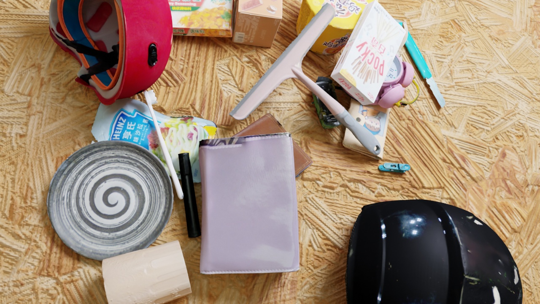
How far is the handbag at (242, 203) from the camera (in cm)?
58.0
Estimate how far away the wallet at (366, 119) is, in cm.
72.1
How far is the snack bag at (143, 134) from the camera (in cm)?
62.3
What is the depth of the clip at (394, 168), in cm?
70.7
